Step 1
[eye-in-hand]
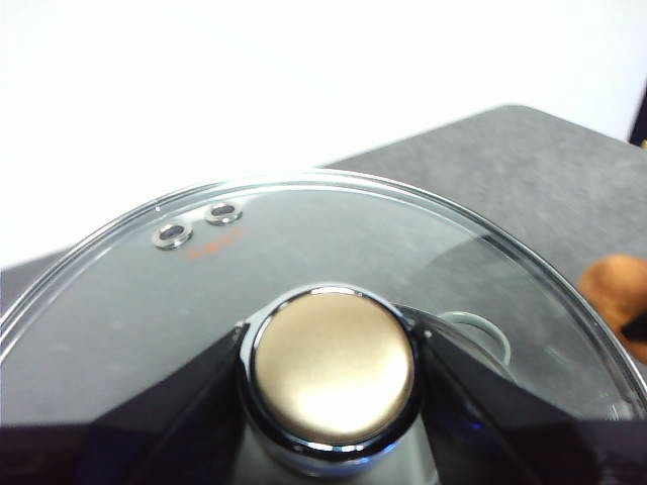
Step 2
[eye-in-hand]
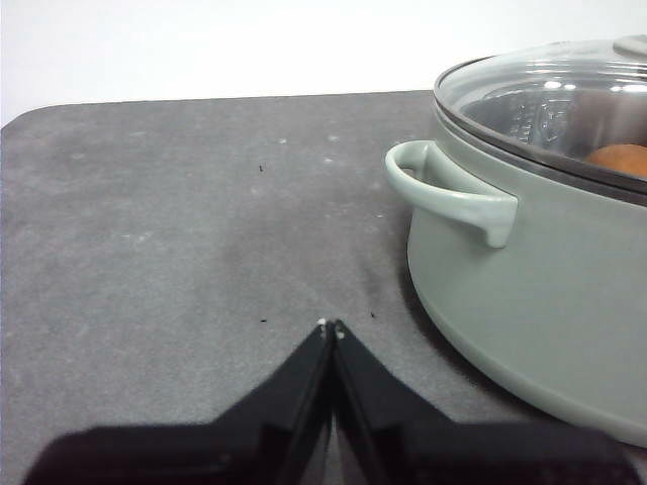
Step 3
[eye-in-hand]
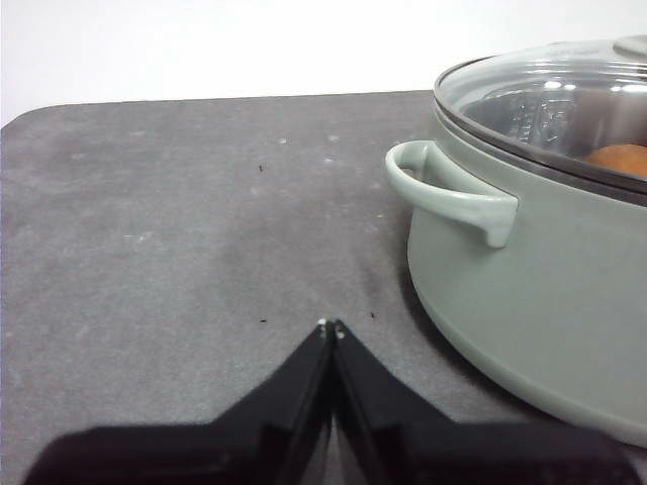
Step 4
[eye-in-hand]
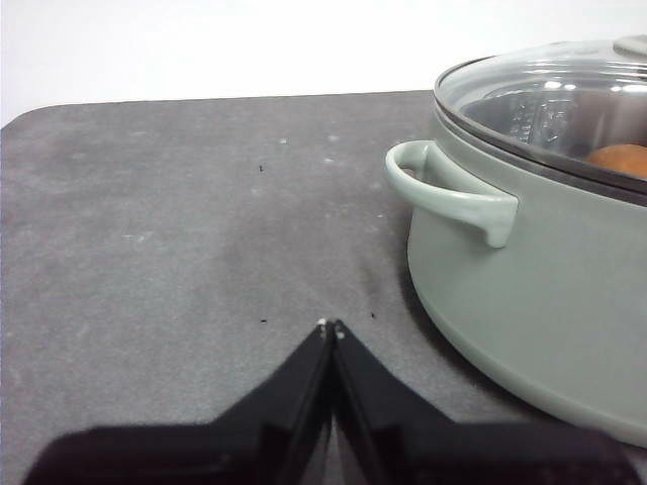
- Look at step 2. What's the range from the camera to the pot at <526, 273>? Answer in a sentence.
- The distance from the camera to the pot at <526, 273> is 7.9 in.
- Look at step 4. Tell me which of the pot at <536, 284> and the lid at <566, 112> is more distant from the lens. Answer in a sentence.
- Looking at the pot at <536, 284> and the lid at <566, 112>, the one further back is the lid.
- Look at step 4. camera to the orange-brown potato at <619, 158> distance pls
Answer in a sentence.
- The z-distance from the camera to the orange-brown potato at <619, 158> is 10.5 in.
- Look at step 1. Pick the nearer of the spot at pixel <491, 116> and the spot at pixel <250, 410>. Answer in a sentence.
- Between the spot at pixel <491, 116> and the spot at pixel <250, 410>, the one that comes first in depth is the spot at pixel <250, 410>.
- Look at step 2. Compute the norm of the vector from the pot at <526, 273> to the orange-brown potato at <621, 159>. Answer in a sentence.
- The distance from the pot at <526, 273> to the orange-brown potato at <621, 159> is 4.7 in.
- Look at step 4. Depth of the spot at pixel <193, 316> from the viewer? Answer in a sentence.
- The estimated depth of the spot at pixel <193, 316> from the camera is 12.1 in.
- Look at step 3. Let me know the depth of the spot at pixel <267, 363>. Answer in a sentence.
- The depth of the spot at pixel <267, 363> is 10.8 in.
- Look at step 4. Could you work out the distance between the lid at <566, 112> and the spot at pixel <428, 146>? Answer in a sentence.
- The straight-line distance between the lid at <566, 112> and the spot at pixel <428, 146> is 5.7 in.
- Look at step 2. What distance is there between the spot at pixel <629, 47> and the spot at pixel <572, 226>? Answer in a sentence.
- distance from the spot at pixel <629, 47> to the spot at pixel <572, 226> is roughly 4.8 in
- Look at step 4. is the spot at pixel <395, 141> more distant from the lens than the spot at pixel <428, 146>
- yep
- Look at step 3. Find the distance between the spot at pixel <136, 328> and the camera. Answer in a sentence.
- In camera coordinates, the spot at pixel <136, 328> has a depth of 11.8 in.
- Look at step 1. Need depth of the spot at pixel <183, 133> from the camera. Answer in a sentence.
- The z-distance from the camera to the spot at pixel <183, 133> is 27.1 in.
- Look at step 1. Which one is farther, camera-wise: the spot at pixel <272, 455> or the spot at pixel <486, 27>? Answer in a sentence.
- Measured from the camera, the farther of the spot at pixel <272, 455> and the spot at pixel <486, 27> is the spot at pixel <486, 27>.
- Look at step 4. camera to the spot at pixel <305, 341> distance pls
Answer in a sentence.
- The distance from the camera to the spot at pixel <305, 341> is 4.5 in.
